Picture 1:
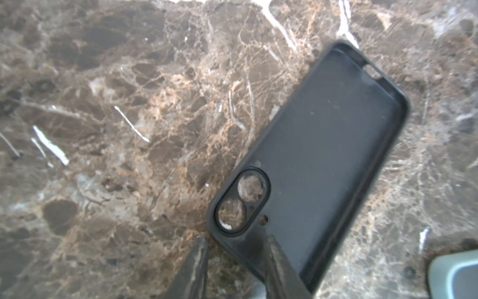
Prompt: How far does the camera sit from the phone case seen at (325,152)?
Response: 11.5cm

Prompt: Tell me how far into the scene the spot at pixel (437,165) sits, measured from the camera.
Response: 13.3cm

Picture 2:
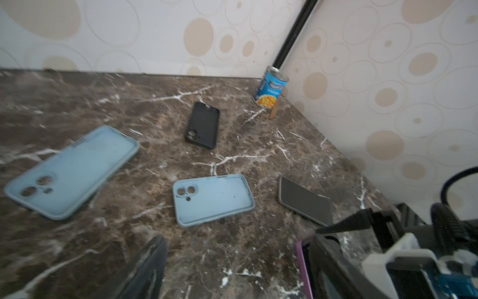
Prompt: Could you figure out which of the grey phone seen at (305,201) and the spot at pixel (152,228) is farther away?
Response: the grey phone seen at (305,201)

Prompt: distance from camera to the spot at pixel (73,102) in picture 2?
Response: 31.9cm

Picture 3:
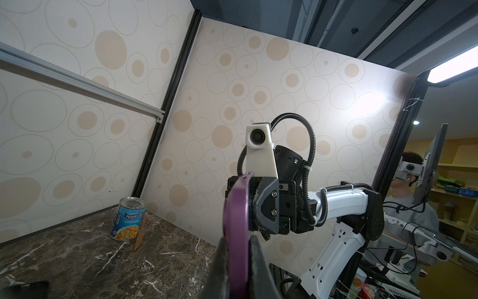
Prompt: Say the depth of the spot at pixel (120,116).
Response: 63.7cm

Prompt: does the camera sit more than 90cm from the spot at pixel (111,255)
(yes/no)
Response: no

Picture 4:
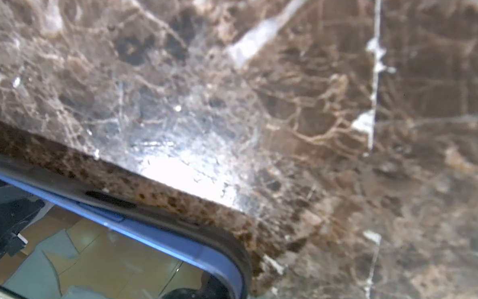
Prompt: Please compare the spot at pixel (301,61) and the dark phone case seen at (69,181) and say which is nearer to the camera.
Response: the spot at pixel (301,61)

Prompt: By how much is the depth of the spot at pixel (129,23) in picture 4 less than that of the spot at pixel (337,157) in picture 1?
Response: 3.8cm

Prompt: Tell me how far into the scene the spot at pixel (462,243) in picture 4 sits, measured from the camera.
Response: 7.4cm

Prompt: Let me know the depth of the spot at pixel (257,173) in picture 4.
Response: 8.2cm

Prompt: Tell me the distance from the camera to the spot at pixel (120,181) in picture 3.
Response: 74.7cm

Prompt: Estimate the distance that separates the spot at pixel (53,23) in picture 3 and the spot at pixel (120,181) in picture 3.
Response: 55.0cm

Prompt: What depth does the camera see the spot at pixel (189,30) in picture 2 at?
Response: 48.9cm

